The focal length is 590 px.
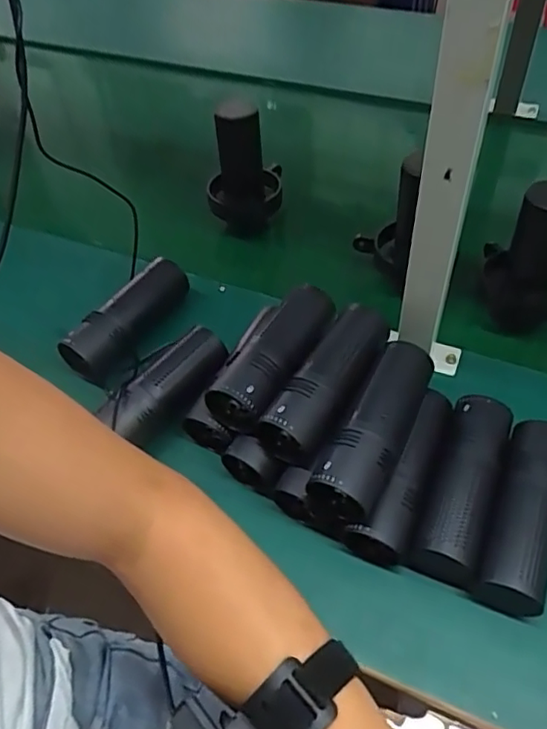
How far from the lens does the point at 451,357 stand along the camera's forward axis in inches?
25.39

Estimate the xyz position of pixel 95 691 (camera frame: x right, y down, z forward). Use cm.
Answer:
(-13.4, 24.6, 44.3)

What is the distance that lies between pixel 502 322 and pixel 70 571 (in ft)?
1.989

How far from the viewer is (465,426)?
0.539 m

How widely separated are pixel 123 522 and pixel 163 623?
6.3 centimetres

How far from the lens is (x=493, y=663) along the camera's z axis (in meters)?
0.480

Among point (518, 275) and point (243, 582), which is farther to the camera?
point (518, 275)

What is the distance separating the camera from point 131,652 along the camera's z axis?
0.488 metres

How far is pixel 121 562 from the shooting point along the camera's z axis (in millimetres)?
325

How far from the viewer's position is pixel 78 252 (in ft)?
2.713

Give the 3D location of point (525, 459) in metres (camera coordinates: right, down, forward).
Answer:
(0.220, 0.083, 0.510)

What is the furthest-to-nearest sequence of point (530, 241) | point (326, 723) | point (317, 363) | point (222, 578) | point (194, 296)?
point (194, 296), point (530, 241), point (317, 363), point (222, 578), point (326, 723)

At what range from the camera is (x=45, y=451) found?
0.290 metres

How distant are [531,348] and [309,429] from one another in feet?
1.066

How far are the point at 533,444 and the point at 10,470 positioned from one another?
42.8 centimetres

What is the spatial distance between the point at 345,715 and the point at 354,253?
22.09 inches

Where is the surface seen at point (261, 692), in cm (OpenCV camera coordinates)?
(-0.6, 16.3, 29.1)

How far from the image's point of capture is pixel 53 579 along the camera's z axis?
71.9 cm

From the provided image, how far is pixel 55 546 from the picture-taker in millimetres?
309

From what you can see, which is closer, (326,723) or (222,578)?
(326,723)

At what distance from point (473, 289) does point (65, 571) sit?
60.1 centimetres

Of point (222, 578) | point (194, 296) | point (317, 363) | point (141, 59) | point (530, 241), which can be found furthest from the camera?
point (141, 59)

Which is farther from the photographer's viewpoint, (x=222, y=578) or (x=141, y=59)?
(x=141, y=59)
